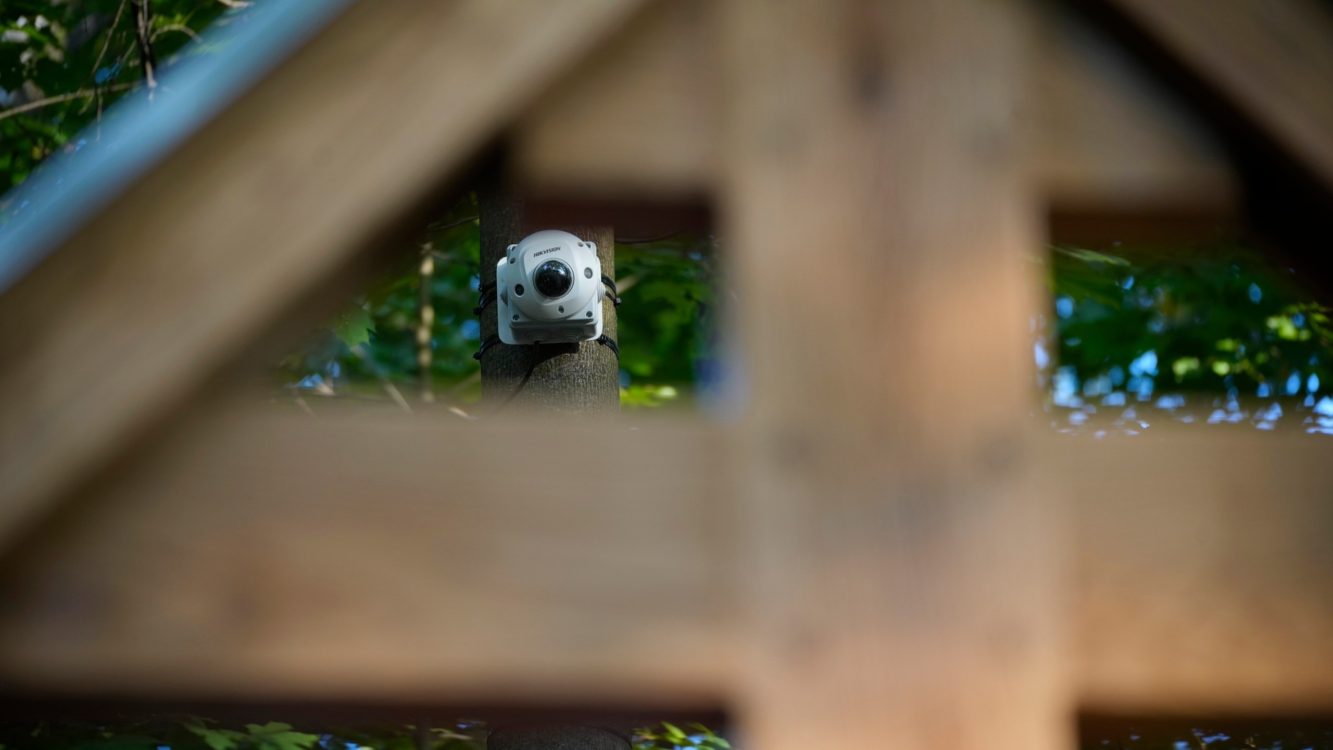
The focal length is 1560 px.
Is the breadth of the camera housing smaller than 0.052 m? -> no
